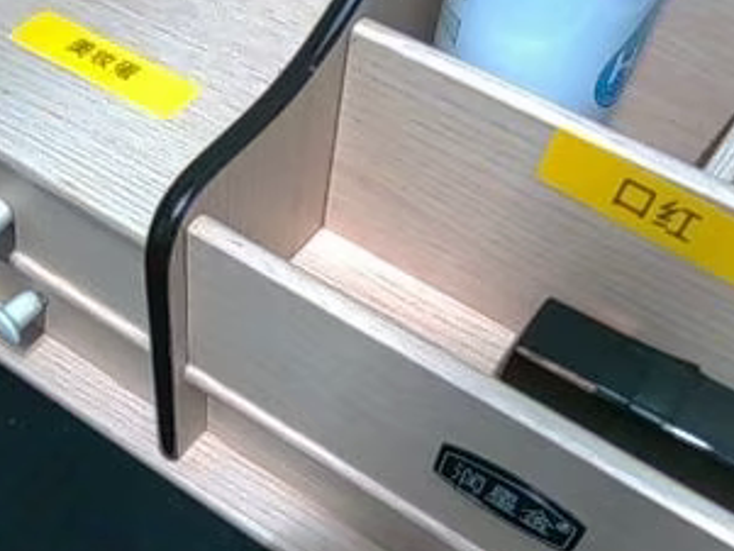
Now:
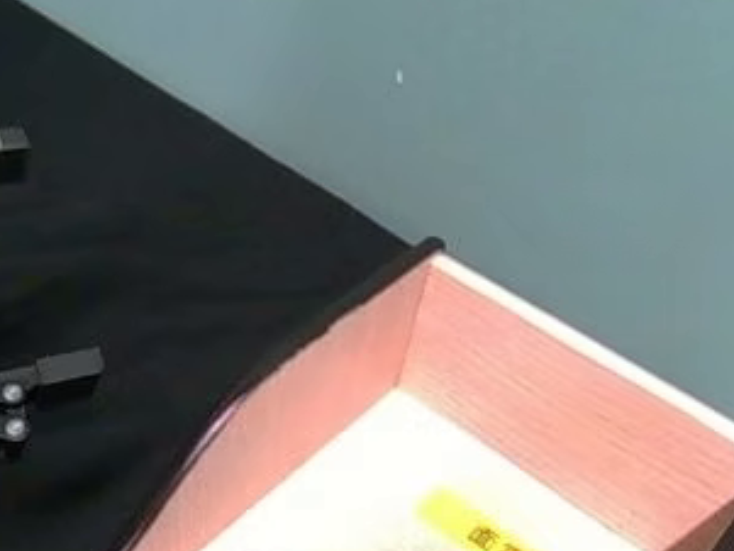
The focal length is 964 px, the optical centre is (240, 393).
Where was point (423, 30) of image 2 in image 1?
out of view
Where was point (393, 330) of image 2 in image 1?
out of view
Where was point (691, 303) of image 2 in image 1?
out of view
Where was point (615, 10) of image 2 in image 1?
out of view
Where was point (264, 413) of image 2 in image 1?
out of view
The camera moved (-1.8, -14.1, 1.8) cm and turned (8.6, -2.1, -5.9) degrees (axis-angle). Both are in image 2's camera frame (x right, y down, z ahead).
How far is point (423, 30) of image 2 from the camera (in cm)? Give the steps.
Match in image 1: out of view, so can't triangulate
Depth by eye ≈ 44.2 cm
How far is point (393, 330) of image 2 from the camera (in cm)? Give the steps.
Match in image 1: out of view, so can't triangulate
Depth by eye ≈ 28.3 cm
